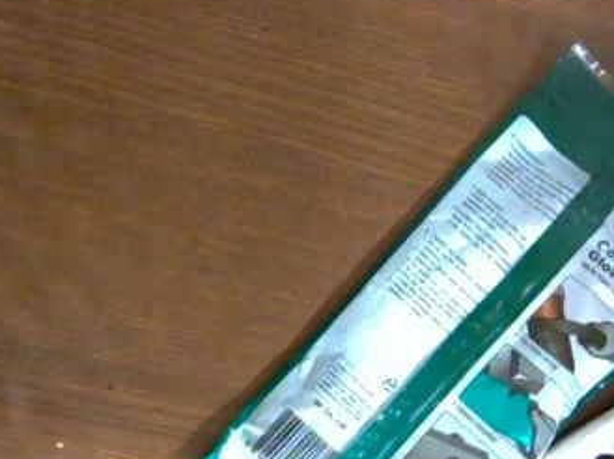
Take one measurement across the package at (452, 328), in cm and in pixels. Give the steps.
Real size ≈ 12.4 cm
Endpoints: (381, 263), (558, 425)
Size in the image = sqrt((558 - 381)^2 + (425 - 263)^2) = 240 px
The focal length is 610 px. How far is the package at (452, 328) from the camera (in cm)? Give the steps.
Distance from the camera = focal length * real size / size in the image = 610 * 12.4 / 240 = 31.5 cm
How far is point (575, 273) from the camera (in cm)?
31.8
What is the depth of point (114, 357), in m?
0.33
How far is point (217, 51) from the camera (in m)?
0.32
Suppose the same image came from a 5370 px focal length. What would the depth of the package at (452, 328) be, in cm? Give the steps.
Distance from the camera = focal length * real size / size in the image = 5370 * 12.4 / 240 = 277.4 cm
